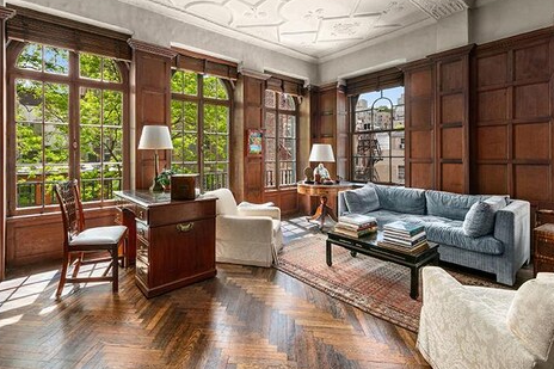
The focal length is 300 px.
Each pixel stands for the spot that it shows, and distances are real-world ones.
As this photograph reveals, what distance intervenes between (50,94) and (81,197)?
131cm

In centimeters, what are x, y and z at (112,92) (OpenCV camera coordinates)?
(-223, -125, 383)

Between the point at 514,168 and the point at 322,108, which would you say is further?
the point at 322,108

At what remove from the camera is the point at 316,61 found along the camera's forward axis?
632 centimetres

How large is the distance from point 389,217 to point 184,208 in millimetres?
2822

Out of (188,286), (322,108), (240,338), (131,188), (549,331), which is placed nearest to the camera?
(549,331)

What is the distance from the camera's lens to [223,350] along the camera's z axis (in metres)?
2.06

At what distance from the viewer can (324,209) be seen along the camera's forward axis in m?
5.38

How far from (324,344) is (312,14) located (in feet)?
13.7

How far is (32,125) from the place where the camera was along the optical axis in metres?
3.27

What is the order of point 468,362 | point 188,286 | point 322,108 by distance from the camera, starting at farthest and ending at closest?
point 322,108 > point 188,286 > point 468,362

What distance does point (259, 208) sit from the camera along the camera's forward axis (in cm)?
407

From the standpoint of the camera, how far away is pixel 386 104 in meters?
5.70

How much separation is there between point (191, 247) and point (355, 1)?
12.3 ft

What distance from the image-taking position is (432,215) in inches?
177

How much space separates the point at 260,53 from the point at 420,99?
2795 millimetres

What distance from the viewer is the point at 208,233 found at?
307 cm

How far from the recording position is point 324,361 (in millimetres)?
2006

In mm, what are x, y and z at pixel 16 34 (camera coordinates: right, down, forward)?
(-2831, -1629, 2936)

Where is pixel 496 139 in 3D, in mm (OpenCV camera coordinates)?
(2880, -632, 4289)

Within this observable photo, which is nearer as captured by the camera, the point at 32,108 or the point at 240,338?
the point at 240,338

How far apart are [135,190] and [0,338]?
1.89 m

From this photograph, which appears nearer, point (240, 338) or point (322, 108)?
point (240, 338)
